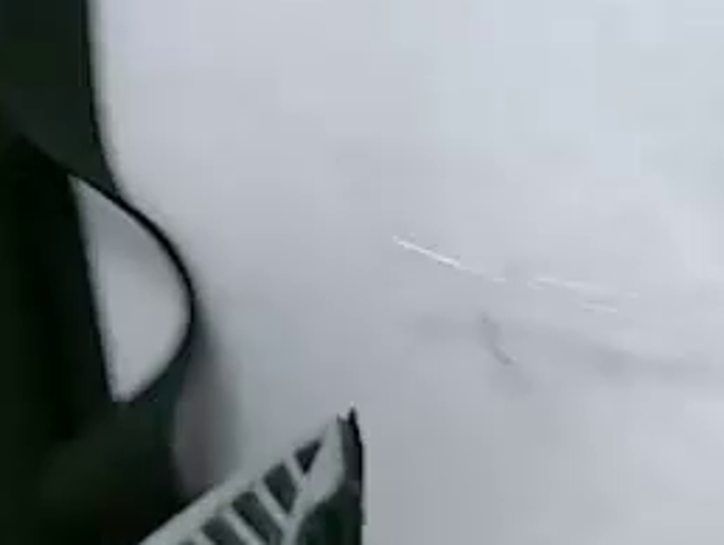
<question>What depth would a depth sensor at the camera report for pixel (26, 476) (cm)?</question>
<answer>Roughly 36.4 cm</answer>
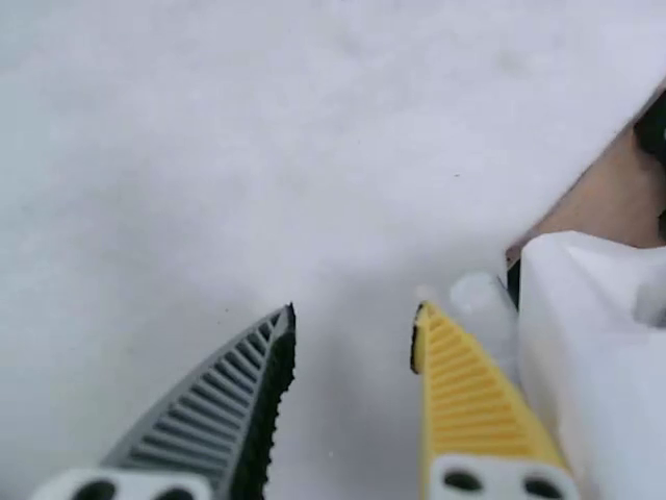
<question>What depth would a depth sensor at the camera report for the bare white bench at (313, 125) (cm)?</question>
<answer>Roughly 15.4 cm</answer>
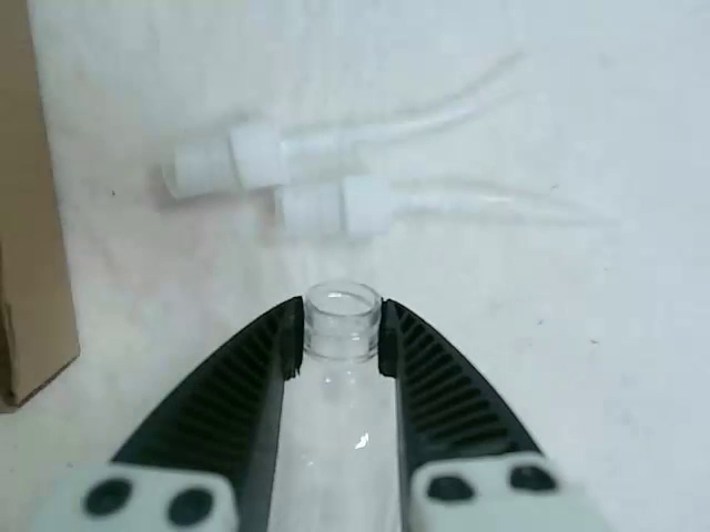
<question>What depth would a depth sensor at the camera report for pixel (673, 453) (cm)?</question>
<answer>Roughly 23.3 cm</answer>
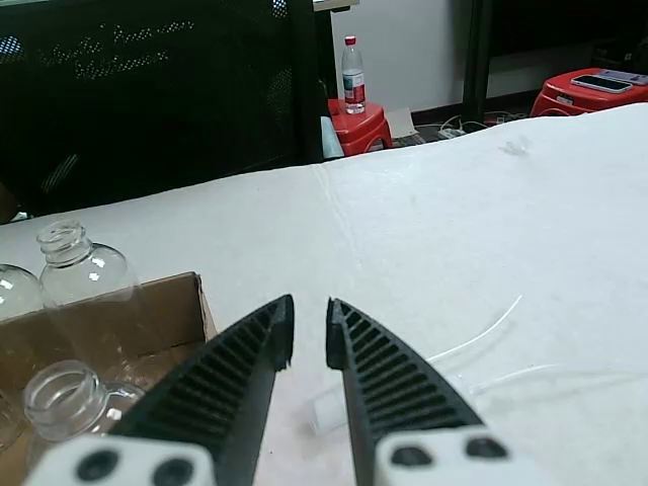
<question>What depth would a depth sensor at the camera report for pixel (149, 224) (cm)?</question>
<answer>Roughly 41.0 cm</answer>
